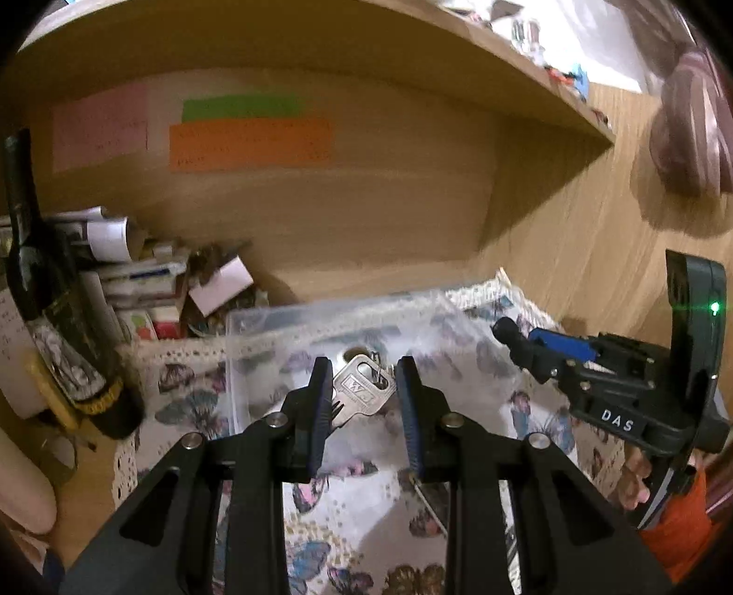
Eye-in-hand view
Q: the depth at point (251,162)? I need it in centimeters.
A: Roughly 29.9 centimeters
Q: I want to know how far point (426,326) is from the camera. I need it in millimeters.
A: Roughly 417 millimeters
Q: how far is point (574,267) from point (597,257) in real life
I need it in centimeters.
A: Roughly 4.4 centimeters
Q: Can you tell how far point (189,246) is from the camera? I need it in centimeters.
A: Roughly 31.4 centimeters
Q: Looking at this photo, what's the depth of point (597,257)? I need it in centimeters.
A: Roughly 31.9 centimeters
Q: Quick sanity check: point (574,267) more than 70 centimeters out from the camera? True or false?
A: False
